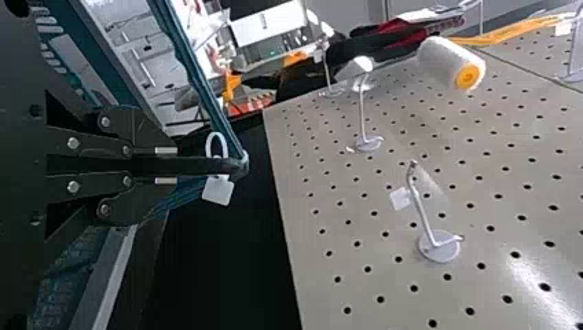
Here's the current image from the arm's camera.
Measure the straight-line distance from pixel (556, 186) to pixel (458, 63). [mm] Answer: 150
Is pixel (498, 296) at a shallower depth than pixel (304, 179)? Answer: yes
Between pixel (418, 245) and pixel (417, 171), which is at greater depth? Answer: pixel (417, 171)
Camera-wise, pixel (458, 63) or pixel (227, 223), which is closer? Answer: pixel (458, 63)
